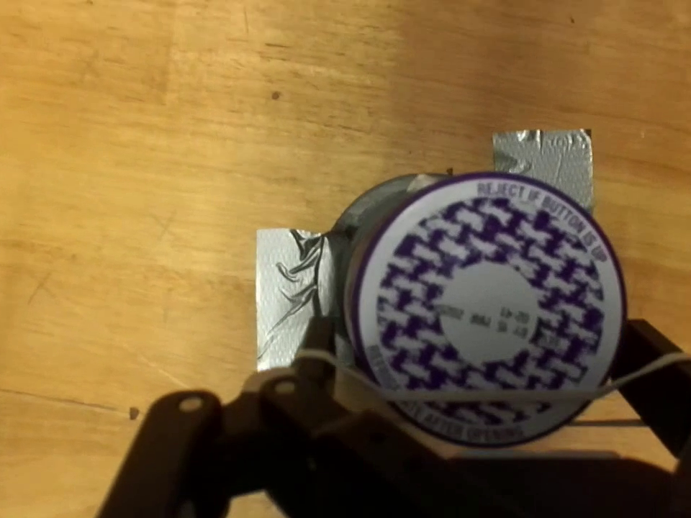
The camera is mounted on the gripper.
In camera coordinates, the spot at [549, 275] has a depth of 4.8 inches.
In camera coordinates, the spot at [124, 103] has a depth of 10.5 inches.
In camera coordinates, the spot at [427, 365] has a depth of 4.9 inches.
In camera coordinates, the spot at [646, 111] has a depth of 10.0 inches.
In camera coordinates, the spot at [324, 288] has a depth of 10.3 inches.
